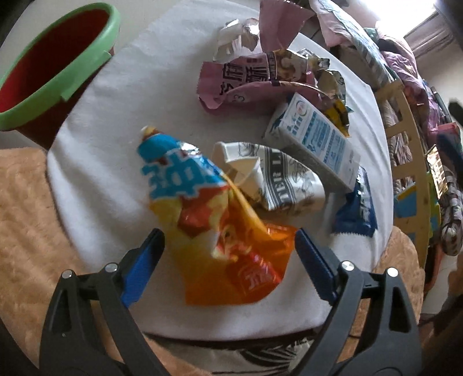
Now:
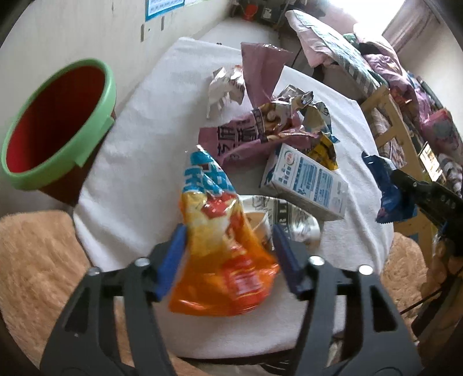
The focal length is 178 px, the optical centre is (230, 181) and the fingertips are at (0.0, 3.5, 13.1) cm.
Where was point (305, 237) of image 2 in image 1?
[306, 194]
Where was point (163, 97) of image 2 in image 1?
[168, 38]
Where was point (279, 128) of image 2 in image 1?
[293, 80]
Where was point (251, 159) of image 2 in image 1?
[257, 105]
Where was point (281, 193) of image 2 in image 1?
[288, 146]
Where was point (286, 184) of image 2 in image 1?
[295, 135]
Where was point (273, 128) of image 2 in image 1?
[286, 77]
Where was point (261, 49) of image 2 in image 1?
[280, 3]
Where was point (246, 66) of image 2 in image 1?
[263, 18]
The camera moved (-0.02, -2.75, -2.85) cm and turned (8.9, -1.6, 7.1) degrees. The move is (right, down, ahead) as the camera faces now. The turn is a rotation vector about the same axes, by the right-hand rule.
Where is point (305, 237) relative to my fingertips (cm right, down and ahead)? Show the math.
In image 1: (306, 194)
Lens distortion: too large to triangulate
Estimated depth ≈ 15.4 cm
Right of the camera ≈ 7.2 cm
Down from the camera ≈ 5.4 cm
Offset = (right, down, depth) - fingertips = (7.2, 5.4, 15.4) - (0.0, 3.5, 13.1) = (7.2, 1.9, 2.3) cm
Between the fingers? no
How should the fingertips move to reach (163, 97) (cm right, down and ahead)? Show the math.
In image 1: (168, 38)
Lens distortion: too large to triangulate
Estimated depth ≈ 22.3 cm
Right of the camera ≈ -9.7 cm
Down from the camera ≈ -12.1 cm
Offset = (right, down, depth) - fingertips = (-9.7, -12.1, 22.3) - (0.0, 3.5, 13.1) = (-9.7, -15.6, 9.2) cm
Between the fingers? no
